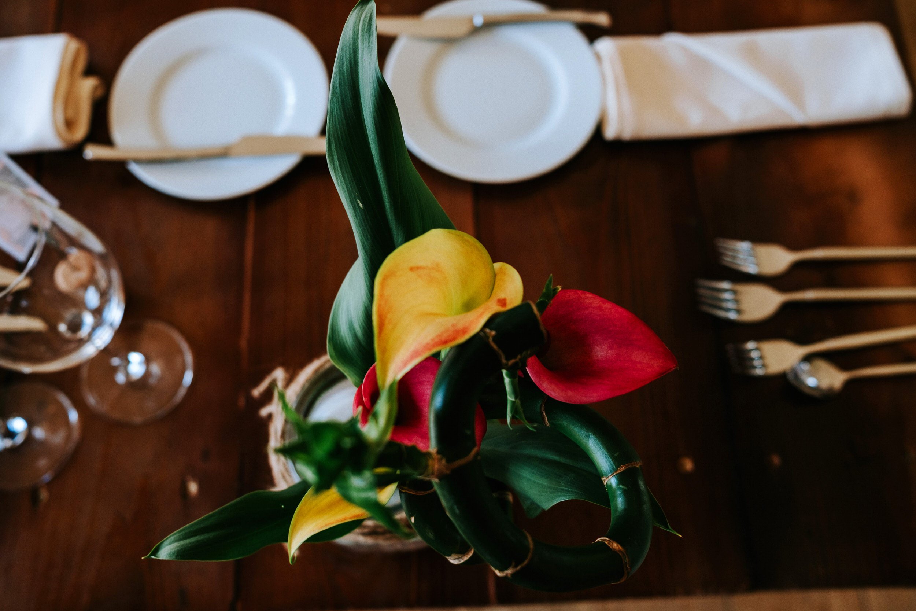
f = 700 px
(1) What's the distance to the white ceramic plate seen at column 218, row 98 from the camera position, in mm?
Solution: Somewhere near 546 millimetres.
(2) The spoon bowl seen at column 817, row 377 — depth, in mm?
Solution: Roughly 492 millimetres from the viewpoint.
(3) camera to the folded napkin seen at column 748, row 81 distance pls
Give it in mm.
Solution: Around 552 millimetres.
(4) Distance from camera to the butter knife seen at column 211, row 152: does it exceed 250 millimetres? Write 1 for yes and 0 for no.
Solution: 1
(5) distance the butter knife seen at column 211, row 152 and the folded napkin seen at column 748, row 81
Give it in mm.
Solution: Estimated: 417 millimetres.
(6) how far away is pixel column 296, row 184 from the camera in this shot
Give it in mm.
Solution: That's 526 millimetres.
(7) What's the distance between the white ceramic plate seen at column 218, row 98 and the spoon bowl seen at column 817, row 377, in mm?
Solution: About 493 millimetres, straight-line.
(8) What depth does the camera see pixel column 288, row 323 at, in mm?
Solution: It's about 499 millimetres away.
